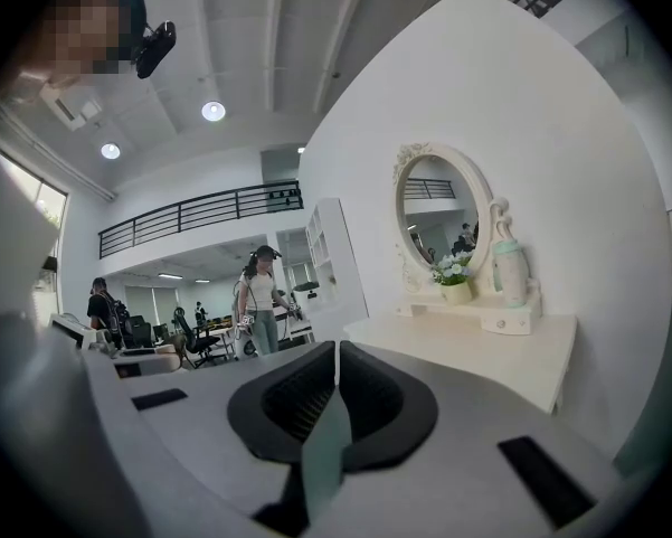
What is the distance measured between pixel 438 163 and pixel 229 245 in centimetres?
416.4

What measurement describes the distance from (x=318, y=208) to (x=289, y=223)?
2156mm

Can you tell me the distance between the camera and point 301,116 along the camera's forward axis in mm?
3905

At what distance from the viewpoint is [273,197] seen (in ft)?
12.21

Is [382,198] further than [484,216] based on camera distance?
Yes

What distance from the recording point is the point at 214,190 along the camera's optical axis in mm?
3405

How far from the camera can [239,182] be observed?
360.4 centimetres

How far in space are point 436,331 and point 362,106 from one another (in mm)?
1441

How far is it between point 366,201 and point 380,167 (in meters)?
0.32

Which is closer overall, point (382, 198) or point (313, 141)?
point (382, 198)

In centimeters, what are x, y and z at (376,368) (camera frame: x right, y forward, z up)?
(2.0, 7.6, -4.9)

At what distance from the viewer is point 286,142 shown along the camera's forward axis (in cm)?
386.5

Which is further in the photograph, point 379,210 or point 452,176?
point 379,210

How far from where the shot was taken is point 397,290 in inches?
44.01

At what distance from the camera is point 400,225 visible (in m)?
0.90

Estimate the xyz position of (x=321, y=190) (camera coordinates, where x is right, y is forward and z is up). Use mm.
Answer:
(-207, 2224, 1095)

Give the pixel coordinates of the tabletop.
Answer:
[484, 355]

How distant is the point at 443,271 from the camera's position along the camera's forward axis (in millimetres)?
588
